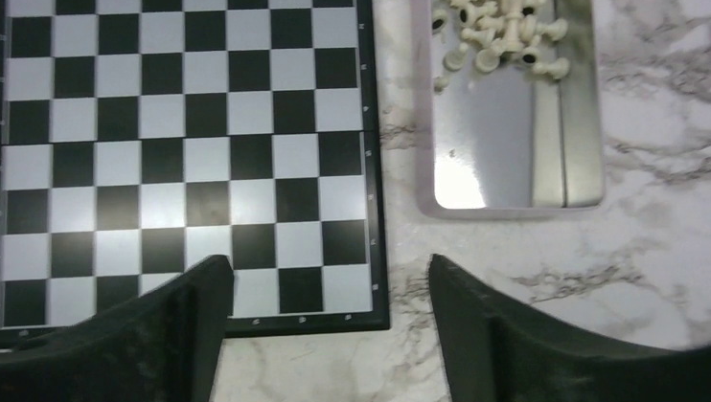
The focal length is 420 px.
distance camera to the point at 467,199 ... 31.6 cm
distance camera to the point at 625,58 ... 34.0 cm
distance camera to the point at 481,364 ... 9.3 cm
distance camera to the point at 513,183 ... 32.0 cm
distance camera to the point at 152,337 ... 8.7 cm
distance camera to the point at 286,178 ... 29.5 cm
